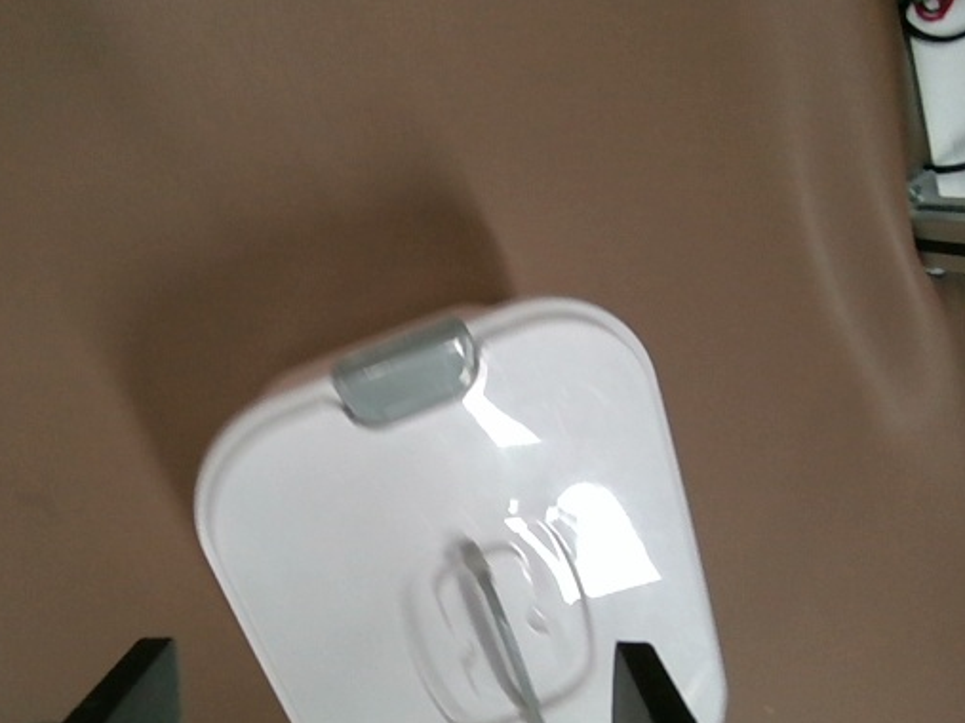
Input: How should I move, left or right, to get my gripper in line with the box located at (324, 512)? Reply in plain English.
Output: With the gripper as reference, the box sits to the left.
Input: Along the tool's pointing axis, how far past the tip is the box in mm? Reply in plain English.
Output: Ignoring sideways offset, the box is ahead of the fingertips along the tool axis by 184 millimeters.
